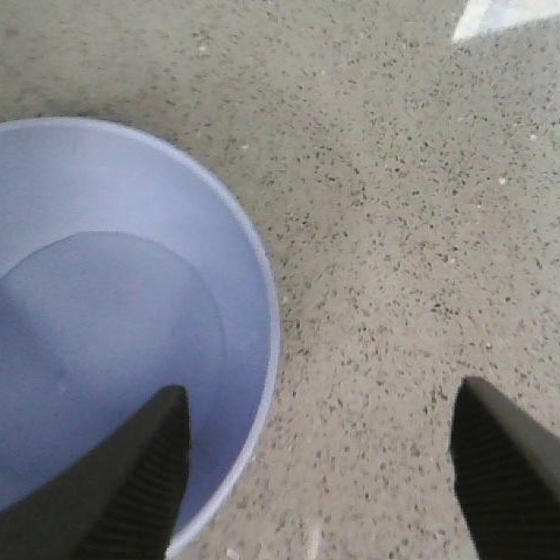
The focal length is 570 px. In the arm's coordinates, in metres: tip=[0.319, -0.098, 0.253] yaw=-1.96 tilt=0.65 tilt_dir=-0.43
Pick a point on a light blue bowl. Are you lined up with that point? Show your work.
Light blue bowl: at (110, 277)
Spot straight below the gripper: (320, 432)
Error right in the image ≈ -0.088 m
Error up in the image ≈ 0.068 m
Image right, in the arm's axes = (cos(yaw), sin(yaw)) = (cos(-1.96), sin(-1.96)) = (-0.379, -0.925)
Image up, in the arm's axes = (-sin(yaw), cos(yaw)) = (0.925, -0.379)
Move = error right × image right + error up × image up = -0.088 × (-0.379, -0.925) + 0.068 × (0.925, -0.379) = (0.096, 0.056) m
Goal = tip + move = (0.319, -0.098) + (0.096, 0.056) = (0.415, -0.042) m
Length of the move = √(0.096² + 0.056²) = 0.111 m
Lined up (within 0.02 m)? 0.111 ≥ 0.02, so no
